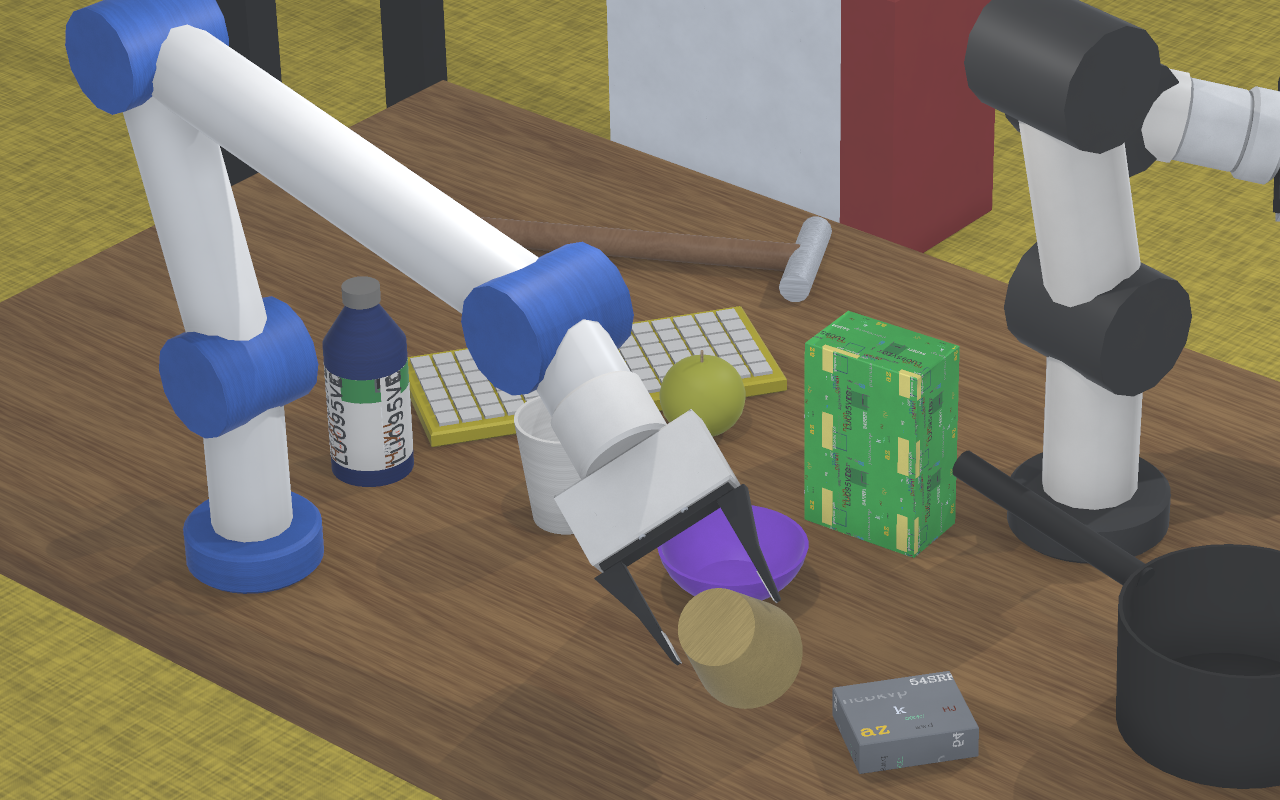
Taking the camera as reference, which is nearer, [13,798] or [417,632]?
[417,632]

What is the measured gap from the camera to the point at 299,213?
335.7 cm

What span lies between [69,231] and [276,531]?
2.191 m

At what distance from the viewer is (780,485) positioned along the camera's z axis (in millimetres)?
2936

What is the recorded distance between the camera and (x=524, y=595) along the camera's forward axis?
280.7 centimetres

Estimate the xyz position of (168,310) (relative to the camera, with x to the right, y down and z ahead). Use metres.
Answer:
(-0.408, -0.077, 3.205)

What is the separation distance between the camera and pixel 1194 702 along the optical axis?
2550mm

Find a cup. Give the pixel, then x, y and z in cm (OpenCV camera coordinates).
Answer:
[740, 647], at (6.5, 16.1, 240.5)

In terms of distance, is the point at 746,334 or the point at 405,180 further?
the point at 746,334

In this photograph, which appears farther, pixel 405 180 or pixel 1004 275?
pixel 1004 275

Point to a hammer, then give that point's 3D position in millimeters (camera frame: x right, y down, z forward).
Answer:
(688, 248), at (42, -133, 3242)

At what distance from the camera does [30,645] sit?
408.5 centimetres

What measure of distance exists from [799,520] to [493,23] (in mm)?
2687

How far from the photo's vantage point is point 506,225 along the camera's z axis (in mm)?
3276

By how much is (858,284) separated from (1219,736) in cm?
77.0

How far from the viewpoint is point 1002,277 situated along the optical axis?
4.766 meters

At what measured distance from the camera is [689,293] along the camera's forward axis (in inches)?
126.43

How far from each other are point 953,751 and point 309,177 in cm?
60.7

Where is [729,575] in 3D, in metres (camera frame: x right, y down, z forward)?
(0.068, 0.134, 2.818)
